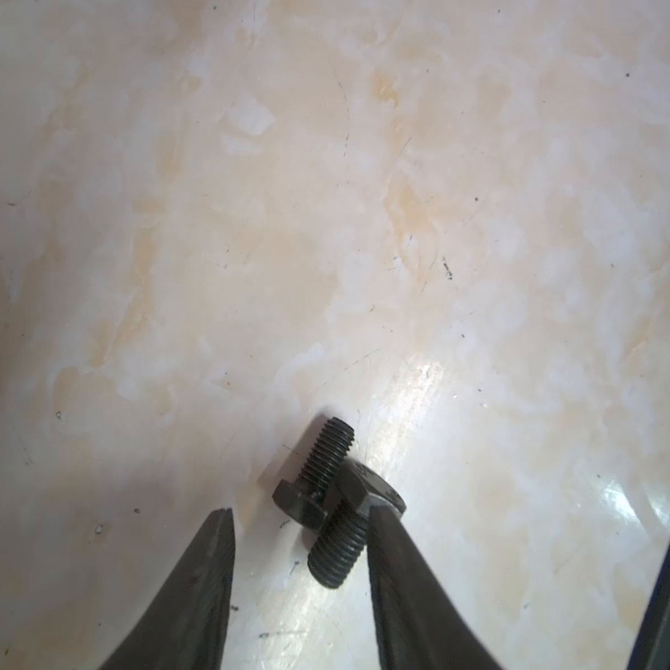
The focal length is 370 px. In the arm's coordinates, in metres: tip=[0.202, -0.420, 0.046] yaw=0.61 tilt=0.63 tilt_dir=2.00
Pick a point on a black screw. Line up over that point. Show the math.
Black screw: pixel (341, 540)
Spot straight below the gripper: (283, 508)
Error right in the picture ≈ 0.018 m
Error up in the picture ≈ -0.010 m
Picture right, in the arm's axes = (cos(yaw), sin(yaw)) = (cos(0.61), sin(0.61)) = (0.820, 0.573)
Picture up, in the arm's axes = (-sin(yaw), cos(yaw)) = (-0.573, 0.820)
Move = error right × picture right + error up × picture up = 0.018 × (0.820, 0.573) + (-0.010) × (-0.573, 0.820) = (0.020, 0.002) m
Target = tip + move = (0.202, -0.420) + (0.020, 0.002) = (0.222, -0.418) m
Length of the move = √(0.020² + 0.002²) = 0.02010 m
Already lined up (within 0.02 m)? 0.02010 ≥ 0.02, so no
